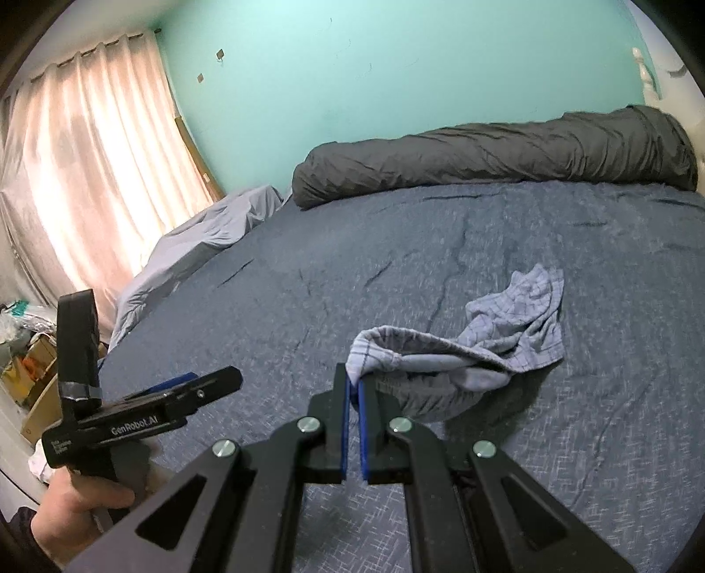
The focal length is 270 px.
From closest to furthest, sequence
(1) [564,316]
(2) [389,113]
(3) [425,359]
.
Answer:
(3) [425,359] < (1) [564,316] < (2) [389,113]

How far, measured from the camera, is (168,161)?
1400 millimetres

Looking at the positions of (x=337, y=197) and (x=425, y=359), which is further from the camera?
(x=337, y=197)

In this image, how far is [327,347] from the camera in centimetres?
42.0

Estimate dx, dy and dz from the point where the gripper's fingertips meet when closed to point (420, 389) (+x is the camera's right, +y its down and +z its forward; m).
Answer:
(0.041, 0.018, 0.026)

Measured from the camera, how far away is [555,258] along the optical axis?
38.8 cm

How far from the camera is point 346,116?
1.109 metres

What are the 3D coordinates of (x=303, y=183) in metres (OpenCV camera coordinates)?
(-0.208, -0.505, 1.070)

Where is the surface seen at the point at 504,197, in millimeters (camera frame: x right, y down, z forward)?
(446, -304, 655)

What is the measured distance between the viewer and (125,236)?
3.918 ft

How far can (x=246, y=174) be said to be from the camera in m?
1.615

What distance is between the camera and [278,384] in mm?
393

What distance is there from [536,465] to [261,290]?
0.662 meters

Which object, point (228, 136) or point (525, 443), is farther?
point (228, 136)

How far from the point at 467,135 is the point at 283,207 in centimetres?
99.2

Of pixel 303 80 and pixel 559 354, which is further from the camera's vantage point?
pixel 303 80

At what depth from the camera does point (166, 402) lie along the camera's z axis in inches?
4.59

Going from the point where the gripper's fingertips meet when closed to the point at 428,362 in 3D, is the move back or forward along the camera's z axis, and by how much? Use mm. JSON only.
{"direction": "forward", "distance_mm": 20}

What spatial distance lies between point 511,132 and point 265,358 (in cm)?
102.5

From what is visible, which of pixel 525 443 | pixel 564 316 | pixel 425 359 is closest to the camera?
pixel 425 359

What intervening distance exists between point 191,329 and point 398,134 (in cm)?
115.4

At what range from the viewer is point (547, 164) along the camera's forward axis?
0.611 metres

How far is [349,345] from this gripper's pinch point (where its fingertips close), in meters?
0.281

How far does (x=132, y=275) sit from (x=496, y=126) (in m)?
2.010

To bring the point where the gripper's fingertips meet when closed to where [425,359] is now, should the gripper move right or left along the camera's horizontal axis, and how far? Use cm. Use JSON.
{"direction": "right", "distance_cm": 4.1}

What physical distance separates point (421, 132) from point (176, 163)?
1661 millimetres

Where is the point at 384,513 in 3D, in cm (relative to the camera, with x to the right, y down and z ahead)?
(3.1, 20.2, 19.7)
